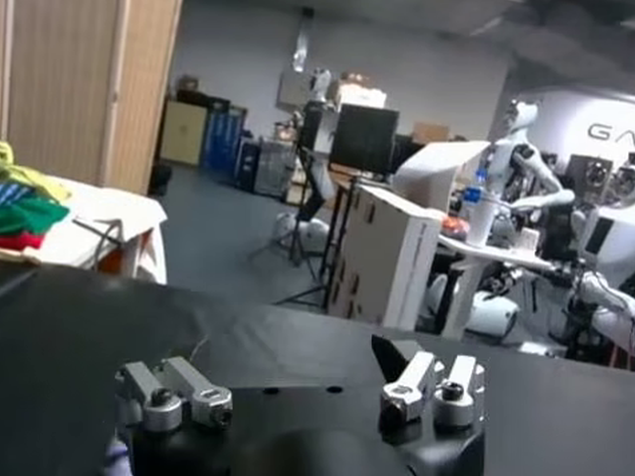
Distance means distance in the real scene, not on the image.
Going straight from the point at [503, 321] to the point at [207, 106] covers 5.2 meters.
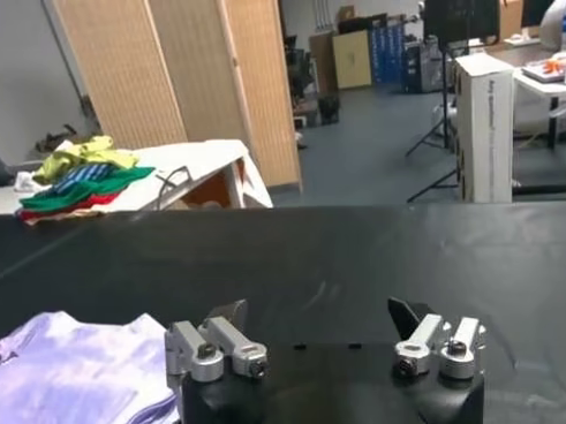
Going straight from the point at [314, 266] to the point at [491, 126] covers 0.9 meters.
